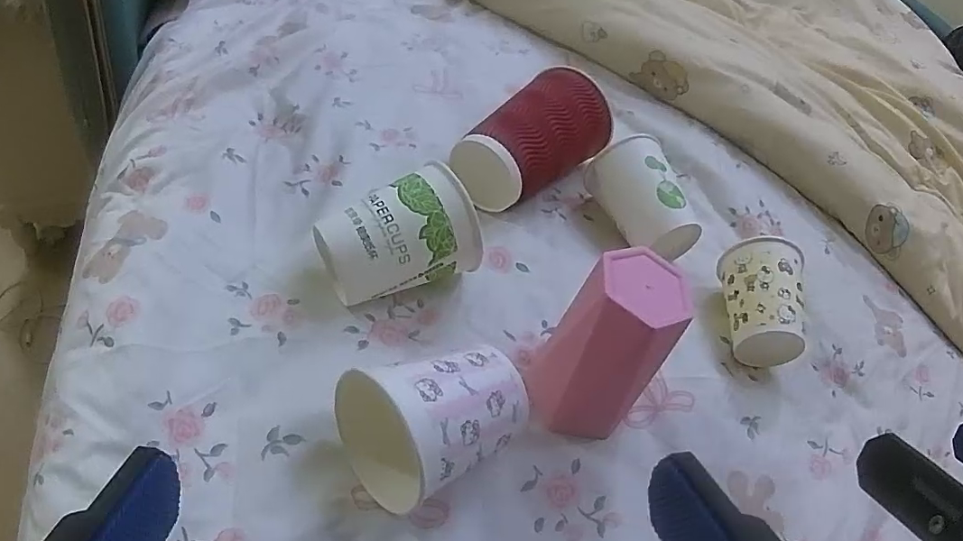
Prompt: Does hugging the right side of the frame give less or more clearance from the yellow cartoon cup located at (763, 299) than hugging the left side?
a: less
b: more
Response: a

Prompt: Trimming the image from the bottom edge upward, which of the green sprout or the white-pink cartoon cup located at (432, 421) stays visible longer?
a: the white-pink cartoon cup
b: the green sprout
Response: b

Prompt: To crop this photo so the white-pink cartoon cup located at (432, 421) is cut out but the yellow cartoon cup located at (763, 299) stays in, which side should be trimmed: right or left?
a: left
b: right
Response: a

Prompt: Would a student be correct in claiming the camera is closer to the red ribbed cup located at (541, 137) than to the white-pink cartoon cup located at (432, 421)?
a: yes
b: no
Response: b

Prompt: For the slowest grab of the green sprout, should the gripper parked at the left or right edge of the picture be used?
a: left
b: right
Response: a

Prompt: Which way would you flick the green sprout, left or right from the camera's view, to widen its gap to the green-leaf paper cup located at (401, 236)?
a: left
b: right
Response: b

